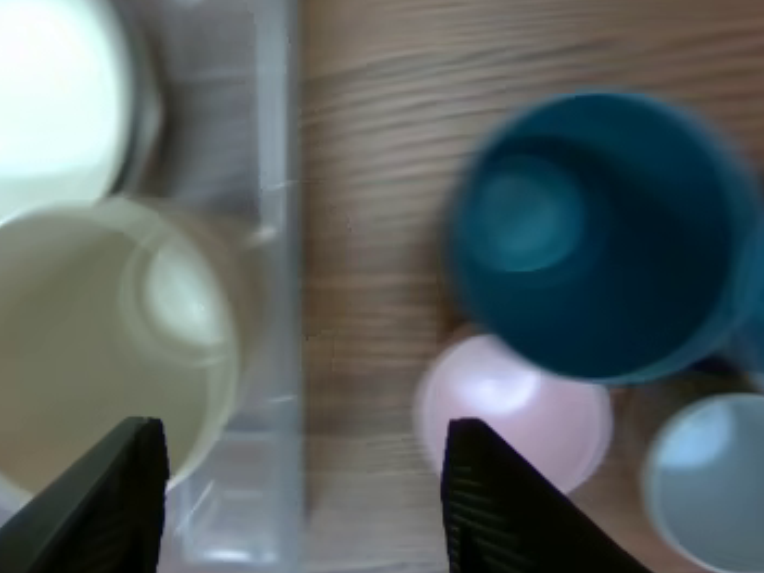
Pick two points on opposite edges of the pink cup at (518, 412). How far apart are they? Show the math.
Real size ≈ 8.0 cm
Endpoints: (415, 396), (610, 427)
Apparent size = √((610 - 415)² + (427 - 396)²) = 197 px
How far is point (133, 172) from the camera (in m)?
0.340
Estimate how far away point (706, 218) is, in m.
0.234
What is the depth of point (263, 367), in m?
0.264
